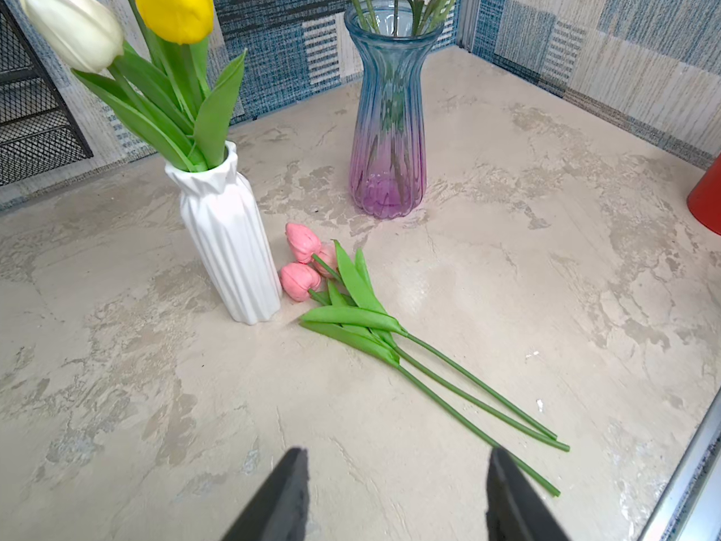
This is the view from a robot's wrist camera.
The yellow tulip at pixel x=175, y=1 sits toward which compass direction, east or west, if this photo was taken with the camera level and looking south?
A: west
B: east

B

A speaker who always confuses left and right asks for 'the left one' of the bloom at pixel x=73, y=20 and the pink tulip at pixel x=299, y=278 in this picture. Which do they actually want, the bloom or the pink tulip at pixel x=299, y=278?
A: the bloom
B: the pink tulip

B

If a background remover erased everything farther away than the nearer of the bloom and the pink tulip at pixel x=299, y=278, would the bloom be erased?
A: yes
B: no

B

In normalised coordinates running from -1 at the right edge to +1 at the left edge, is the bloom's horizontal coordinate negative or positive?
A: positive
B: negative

A

